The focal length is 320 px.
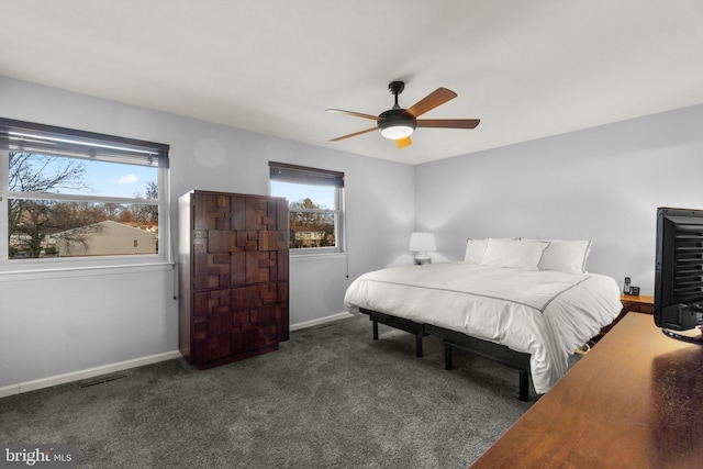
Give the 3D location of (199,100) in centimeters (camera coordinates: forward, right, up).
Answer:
(287, -137, 121)

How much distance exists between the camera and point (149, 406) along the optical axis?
2.23 meters

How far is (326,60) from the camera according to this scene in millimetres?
2240

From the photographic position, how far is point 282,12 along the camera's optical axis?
1758 mm

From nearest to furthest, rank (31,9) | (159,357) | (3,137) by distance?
1. (31,9)
2. (3,137)
3. (159,357)

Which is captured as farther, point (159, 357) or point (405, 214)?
point (405, 214)

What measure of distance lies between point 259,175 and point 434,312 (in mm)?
2492

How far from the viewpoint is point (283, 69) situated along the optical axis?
92.9 inches

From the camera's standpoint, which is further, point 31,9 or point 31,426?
point 31,426

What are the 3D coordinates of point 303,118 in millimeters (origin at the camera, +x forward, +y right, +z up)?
(3301, -495, 1207)

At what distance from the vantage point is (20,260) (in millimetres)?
2547

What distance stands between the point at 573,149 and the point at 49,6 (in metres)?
4.85

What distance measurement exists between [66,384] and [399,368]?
8.96ft

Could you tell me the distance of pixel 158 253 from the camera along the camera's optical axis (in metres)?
3.16

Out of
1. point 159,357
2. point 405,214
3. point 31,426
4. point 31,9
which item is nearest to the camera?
point 31,9

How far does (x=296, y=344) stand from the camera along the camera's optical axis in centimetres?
342

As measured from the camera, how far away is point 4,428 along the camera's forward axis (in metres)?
1.99

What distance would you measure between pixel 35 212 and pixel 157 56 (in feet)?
5.60

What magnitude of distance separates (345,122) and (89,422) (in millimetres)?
3216

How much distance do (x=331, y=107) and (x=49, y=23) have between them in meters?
1.96

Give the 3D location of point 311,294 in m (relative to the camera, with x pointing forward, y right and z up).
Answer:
(4.15, -0.52, -0.79)

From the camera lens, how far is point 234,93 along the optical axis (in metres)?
2.74

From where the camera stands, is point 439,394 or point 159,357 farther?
point 159,357
